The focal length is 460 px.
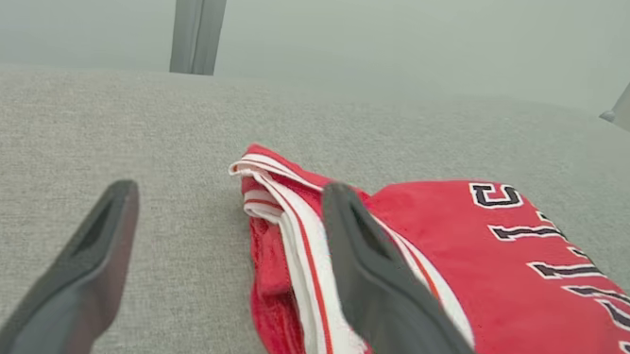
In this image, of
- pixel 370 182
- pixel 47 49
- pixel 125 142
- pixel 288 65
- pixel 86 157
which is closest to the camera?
pixel 86 157

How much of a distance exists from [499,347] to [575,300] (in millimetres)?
60

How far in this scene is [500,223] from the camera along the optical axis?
288 millimetres

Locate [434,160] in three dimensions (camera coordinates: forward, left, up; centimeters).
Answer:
(40.2, -9.4, 1.4)

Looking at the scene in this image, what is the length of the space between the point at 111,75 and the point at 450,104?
1.206ft

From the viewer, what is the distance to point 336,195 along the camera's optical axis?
0.104 meters

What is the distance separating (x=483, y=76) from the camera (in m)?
0.994

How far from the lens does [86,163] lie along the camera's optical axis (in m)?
0.266

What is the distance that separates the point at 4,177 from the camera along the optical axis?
9.24 inches

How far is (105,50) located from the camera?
2.182ft

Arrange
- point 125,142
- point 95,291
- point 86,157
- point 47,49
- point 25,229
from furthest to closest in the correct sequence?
point 47,49 → point 125,142 → point 86,157 → point 25,229 → point 95,291

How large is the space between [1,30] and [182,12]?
0.271 metres

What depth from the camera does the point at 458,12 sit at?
0.880 meters

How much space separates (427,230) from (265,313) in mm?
95

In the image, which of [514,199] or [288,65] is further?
[288,65]

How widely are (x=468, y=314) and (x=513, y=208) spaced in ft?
0.404

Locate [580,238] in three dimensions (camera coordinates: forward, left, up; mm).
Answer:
(367, -182, -43)

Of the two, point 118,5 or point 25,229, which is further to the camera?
point 118,5

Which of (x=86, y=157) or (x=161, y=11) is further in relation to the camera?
(x=161, y=11)

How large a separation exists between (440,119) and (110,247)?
450 millimetres

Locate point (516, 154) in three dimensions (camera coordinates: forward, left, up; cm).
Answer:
(46.4, -17.8, 2.1)

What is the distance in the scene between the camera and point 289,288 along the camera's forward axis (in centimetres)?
20.8

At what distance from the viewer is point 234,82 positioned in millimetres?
440
